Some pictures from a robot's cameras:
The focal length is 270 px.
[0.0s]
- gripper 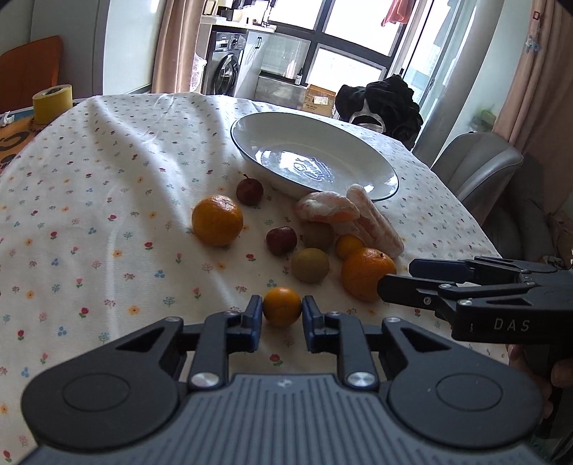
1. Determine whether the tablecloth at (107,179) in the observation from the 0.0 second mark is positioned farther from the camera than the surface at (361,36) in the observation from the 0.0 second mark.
No.
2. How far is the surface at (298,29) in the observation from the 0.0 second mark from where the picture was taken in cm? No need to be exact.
Around 209 centimeters.
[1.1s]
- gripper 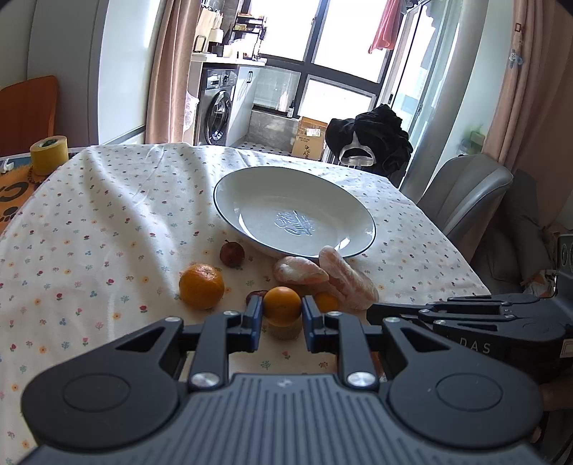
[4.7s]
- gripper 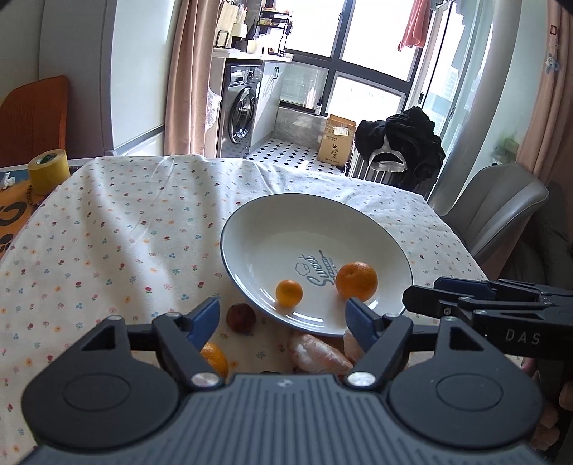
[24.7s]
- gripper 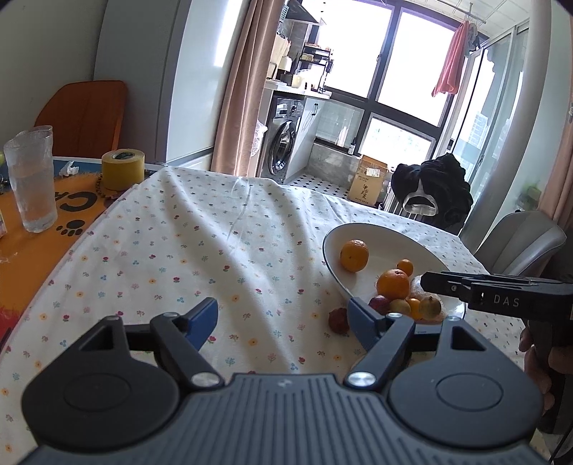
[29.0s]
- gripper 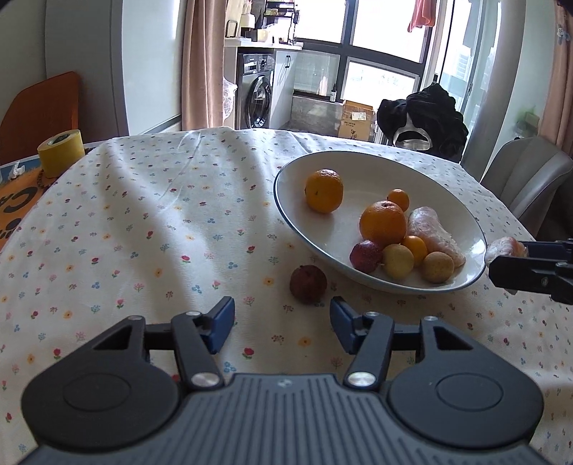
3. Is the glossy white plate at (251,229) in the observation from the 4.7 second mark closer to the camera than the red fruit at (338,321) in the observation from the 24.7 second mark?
No.
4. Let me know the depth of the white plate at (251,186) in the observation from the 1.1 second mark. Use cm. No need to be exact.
Around 37 centimeters.
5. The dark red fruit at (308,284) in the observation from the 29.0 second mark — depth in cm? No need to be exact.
Around 17 centimeters.
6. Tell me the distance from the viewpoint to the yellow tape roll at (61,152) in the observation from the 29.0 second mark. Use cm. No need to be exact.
Around 28 centimeters.
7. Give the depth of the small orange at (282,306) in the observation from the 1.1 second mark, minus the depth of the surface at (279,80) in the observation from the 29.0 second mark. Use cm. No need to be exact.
-184 centimeters.
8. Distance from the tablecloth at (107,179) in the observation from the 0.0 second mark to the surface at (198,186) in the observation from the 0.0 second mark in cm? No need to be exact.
Around 10 centimeters.
